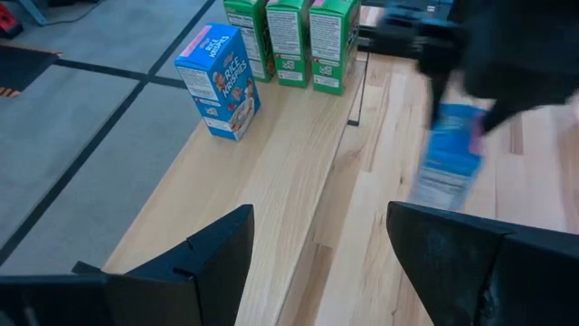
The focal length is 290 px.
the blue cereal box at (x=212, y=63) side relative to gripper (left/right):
Left
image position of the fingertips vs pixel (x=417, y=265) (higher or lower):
Higher
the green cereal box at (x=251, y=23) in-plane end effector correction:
Left 2 inches, then up 4 inches
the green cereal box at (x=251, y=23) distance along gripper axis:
12 inches
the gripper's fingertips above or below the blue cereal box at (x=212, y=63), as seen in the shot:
Below
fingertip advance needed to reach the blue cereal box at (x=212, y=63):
8 inches
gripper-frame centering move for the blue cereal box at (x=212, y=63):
Left 4 inches, then up 2 inches
